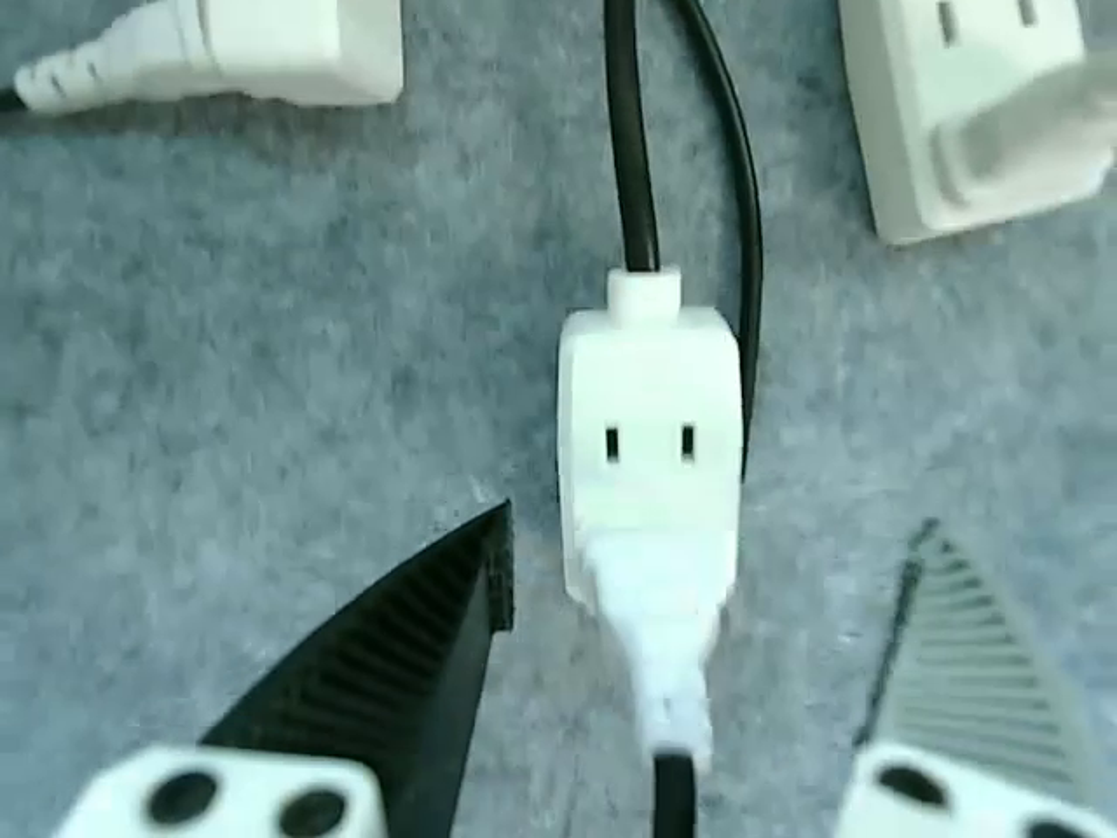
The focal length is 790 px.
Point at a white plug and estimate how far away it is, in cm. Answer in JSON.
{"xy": [297, 51], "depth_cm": 11.4}
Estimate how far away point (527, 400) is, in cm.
14.9
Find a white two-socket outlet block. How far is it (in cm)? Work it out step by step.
Location: (650, 374)
Edge pixels: (559, 442), (742, 435)
Apparent size = sqrt((742 - 559)^2 + (442 - 435)^2) = 183 px
Actual size: about 2.8 cm
Distance = focal length * actual size / apparent size = 790 * 2.8 / 183 = 12.1 cm
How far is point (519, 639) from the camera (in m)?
0.16
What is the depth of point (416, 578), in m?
0.11
